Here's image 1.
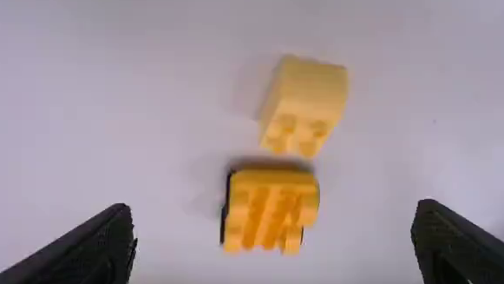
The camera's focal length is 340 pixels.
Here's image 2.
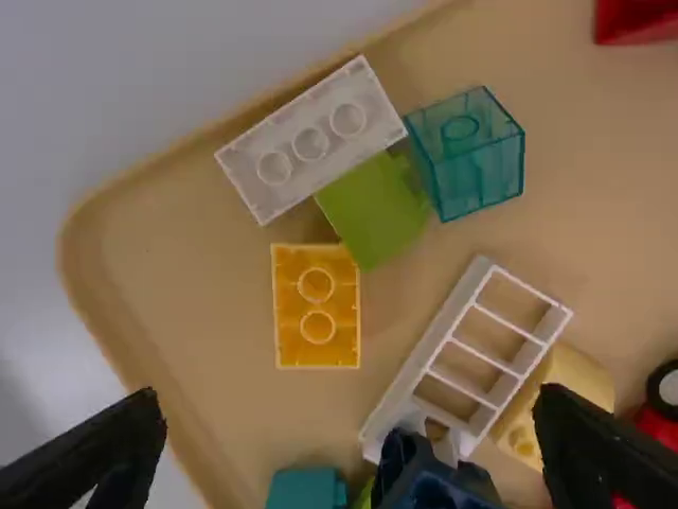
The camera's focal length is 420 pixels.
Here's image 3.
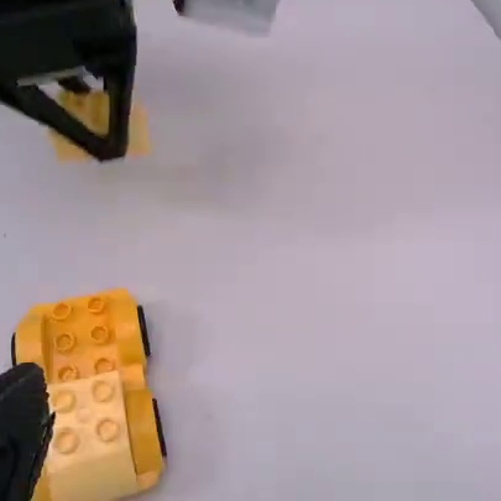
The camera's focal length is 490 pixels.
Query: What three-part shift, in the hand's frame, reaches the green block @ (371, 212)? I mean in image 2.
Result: 8 millimeters right; 24 millimeters up; 65 millimeters forward
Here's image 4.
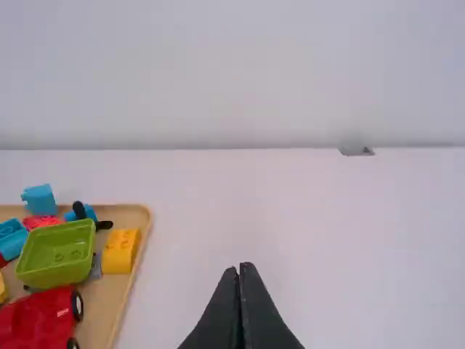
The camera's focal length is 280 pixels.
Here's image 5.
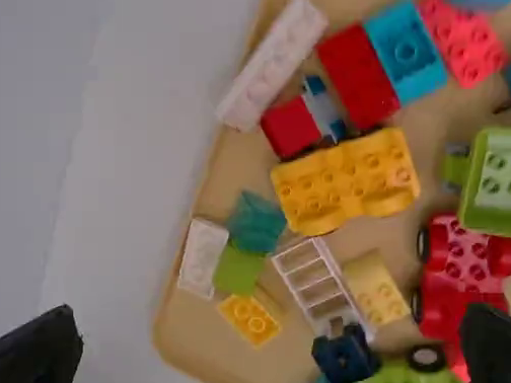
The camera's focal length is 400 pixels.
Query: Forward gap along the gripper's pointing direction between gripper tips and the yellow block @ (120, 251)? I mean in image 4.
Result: 177 millimeters
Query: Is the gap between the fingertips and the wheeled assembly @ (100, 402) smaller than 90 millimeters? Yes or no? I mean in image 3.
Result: no
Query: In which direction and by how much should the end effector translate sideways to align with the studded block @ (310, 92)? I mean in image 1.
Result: 16 millimeters right
